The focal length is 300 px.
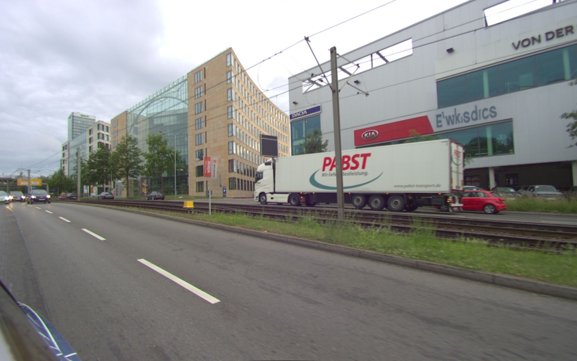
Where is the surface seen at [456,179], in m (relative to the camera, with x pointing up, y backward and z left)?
(-0.01, -15.85, -9.10)

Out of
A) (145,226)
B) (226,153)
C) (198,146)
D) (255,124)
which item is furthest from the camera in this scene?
(255,124)

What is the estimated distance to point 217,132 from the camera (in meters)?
61.5

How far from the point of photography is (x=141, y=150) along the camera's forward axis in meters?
67.8

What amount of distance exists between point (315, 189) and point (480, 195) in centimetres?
1030

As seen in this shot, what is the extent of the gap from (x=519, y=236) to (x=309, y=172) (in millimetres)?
15256

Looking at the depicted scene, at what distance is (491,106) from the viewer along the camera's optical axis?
94.9 feet

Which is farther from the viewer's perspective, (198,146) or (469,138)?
(198,146)

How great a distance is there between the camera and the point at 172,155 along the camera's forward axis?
55239 millimetres

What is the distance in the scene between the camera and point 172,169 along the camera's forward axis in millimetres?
56790

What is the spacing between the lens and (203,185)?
192 feet

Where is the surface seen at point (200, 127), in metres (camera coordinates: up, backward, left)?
(11.08, -66.19, 18.44)

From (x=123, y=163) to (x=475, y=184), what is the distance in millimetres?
65760

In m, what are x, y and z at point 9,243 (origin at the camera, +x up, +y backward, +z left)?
(-1.65, -7.95, 7.27)

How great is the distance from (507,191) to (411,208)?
18.9ft

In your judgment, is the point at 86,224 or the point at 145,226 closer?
the point at 145,226

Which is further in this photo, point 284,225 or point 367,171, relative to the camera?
point 367,171

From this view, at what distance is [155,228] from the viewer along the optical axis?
10.2m

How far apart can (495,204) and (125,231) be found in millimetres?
19201

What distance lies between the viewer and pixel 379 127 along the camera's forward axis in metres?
37.1

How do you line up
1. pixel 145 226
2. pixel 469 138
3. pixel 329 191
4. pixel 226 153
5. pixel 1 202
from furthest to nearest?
pixel 226 153, pixel 1 202, pixel 329 191, pixel 469 138, pixel 145 226

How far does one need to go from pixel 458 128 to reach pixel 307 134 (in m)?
15.6

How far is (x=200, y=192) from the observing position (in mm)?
65278
